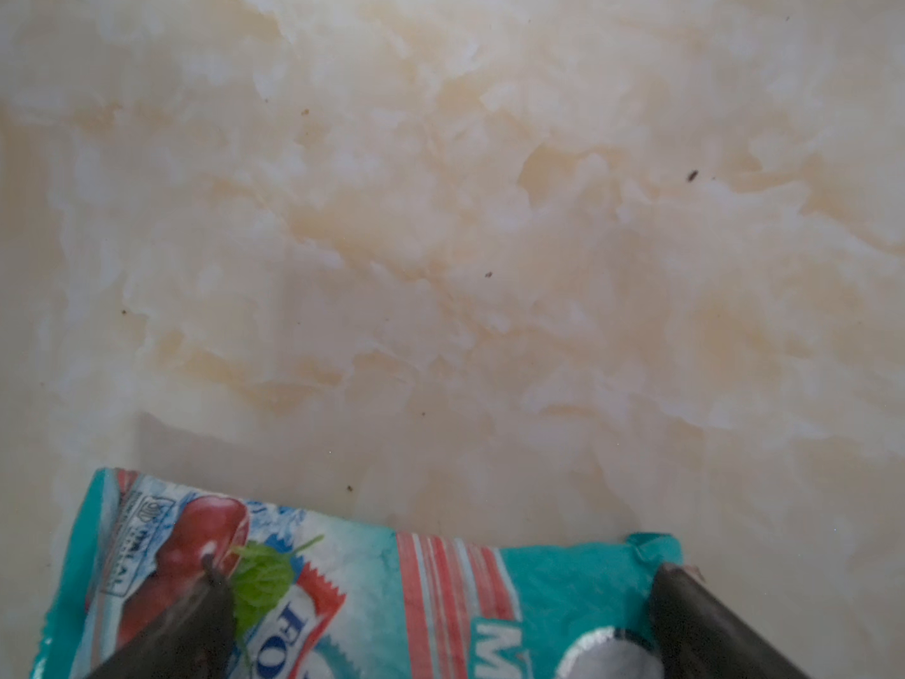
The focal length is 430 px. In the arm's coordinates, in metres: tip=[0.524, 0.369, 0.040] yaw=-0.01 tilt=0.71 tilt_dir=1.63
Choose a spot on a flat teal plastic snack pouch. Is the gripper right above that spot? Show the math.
Flat teal plastic snack pouch: at (374, 632)
Spot straight below the gripper: (434, 590)
Gap right in the picture ~ -0.012 m
Gap up in the picture ~ -0.005 m
Picture right, in the arm's axes = (cos(yaw), sin(yaw)) = (cos(-0.01), sin(-0.01)) = (1.000, -0.010)
Picture up, in the arm's axes = (-sin(yaw), cos(yaw)) = (0.010, 1.000)
Move = gap right * picture right + gap up * picture up = -0.012 * (1.000, -0.010) + (-0.005) * (0.010, 1.000) = (-0.012, -0.005) m
New position = tip + move = (0.524, 0.369) + (-0.012, -0.005) = (0.512, 0.364) m
Distance to move = sqrt((-0.012)**2 + (-0.005)**2) = 0.013 m
Lined up (within 0.02 m)? 0.013 < 0.02, so yes
